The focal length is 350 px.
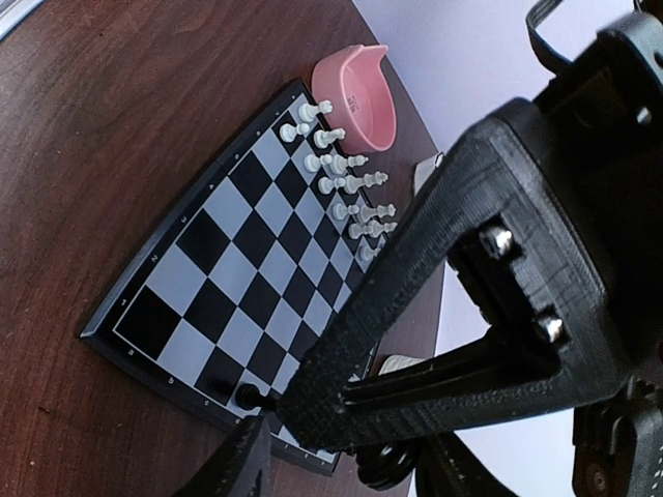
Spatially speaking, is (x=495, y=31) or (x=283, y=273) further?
(x=495, y=31)

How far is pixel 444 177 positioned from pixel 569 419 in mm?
627

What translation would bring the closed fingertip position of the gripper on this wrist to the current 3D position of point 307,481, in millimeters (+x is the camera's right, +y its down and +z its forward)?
(-31, 181, 202)

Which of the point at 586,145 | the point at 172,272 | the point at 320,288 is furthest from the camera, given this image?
the point at 320,288

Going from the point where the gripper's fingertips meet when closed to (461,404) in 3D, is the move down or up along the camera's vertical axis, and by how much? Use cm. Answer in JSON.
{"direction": "up", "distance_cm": 2.1}

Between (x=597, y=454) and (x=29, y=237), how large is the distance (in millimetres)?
260

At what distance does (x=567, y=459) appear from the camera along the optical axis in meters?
0.42

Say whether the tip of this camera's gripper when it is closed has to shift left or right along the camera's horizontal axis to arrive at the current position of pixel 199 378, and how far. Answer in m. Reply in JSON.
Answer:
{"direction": "left", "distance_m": 0.088}

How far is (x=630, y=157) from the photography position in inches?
1.64

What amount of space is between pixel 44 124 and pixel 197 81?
12.0cm

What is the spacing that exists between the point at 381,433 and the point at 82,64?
9.28 inches

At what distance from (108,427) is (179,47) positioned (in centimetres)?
25.8

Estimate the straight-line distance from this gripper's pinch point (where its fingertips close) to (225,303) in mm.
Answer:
151

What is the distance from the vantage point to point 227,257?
8.94 inches

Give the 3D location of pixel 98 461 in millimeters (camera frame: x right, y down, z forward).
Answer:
(-139, 126, 145)

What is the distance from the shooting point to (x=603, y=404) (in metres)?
0.08

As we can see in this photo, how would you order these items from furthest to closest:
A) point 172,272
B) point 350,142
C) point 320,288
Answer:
point 350,142, point 320,288, point 172,272

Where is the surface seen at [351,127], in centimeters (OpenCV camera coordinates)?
(1.5, -11.8, 34.0)

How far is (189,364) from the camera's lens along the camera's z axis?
193 millimetres

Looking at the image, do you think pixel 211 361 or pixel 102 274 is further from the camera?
pixel 211 361

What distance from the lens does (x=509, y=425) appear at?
0.51 metres

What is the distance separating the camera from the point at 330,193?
0.34m

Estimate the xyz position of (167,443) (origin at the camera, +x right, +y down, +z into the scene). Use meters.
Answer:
(-0.111, 0.130, 0.186)

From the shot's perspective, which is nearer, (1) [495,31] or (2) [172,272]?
(2) [172,272]

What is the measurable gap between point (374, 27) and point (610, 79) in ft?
1.98

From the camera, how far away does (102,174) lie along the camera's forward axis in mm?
169

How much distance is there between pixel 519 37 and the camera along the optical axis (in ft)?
1.57
